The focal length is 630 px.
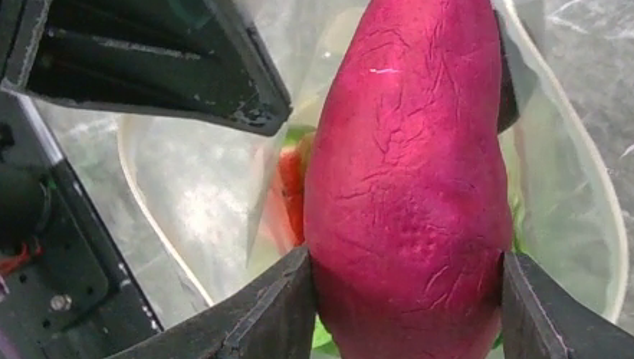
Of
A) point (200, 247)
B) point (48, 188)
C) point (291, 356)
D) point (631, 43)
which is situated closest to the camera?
point (291, 356)

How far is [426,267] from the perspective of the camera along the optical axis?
12.4 cm

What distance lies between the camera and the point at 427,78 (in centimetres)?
12.6

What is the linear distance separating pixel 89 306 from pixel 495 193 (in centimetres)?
41.6

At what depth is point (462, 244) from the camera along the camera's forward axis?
4.90 inches

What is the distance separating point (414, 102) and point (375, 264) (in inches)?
1.33

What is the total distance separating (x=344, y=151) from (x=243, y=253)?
345 millimetres

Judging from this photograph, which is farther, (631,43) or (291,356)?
(631,43)

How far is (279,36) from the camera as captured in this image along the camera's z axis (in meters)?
0.217

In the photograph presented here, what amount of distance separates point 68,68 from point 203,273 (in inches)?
11.55

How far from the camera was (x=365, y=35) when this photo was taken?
0.446ft

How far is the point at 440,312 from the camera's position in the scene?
0.422ft

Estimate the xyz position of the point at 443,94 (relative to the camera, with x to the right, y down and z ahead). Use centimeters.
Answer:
(2.6, -1.8, 12.6)

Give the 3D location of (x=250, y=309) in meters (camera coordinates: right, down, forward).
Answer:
(-0.010, 0.021, 0.106)

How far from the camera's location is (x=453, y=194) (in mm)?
124

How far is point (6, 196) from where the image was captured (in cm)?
47.5

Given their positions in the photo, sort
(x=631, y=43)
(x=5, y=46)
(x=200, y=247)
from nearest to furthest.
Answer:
1. (x=5, y=46)
2. (x=631, y=43)
3. (x=200, y=247)

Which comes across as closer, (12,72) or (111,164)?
(12,72)

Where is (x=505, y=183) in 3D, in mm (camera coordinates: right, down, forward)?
(42, 1, 136)

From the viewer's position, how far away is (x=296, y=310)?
12.3 centimetres

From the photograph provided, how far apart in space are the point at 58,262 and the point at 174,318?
99 millimetres

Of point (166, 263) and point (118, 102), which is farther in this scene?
point (166, 263)

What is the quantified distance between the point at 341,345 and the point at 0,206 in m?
0.393
